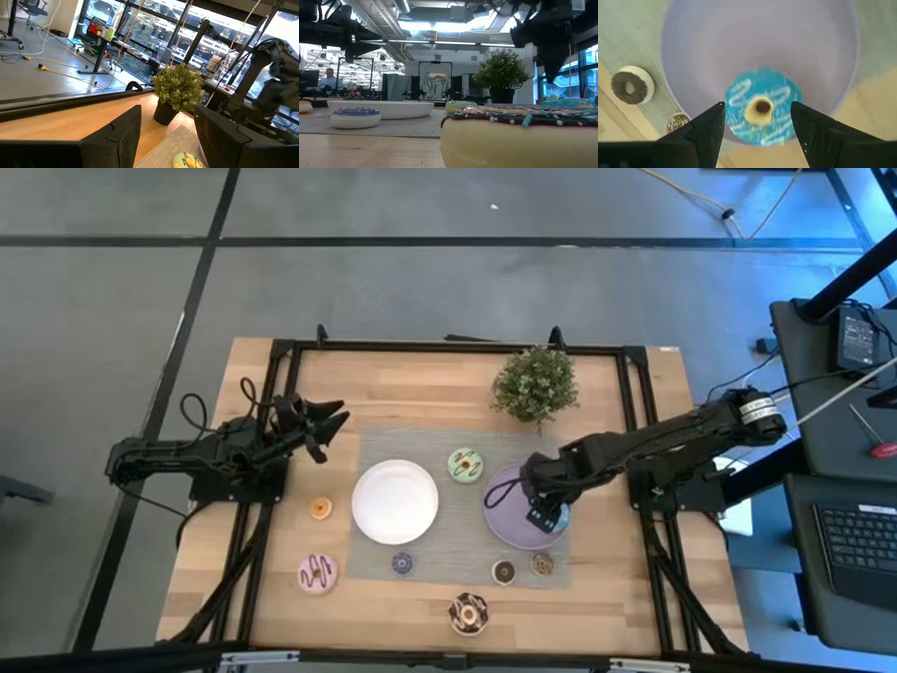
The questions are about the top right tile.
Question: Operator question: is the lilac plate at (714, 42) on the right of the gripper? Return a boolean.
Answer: False

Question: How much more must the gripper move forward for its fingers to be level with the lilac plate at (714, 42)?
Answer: 8.4cm

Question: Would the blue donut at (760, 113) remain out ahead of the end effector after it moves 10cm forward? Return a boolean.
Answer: False

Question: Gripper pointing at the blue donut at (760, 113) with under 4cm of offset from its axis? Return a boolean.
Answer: True

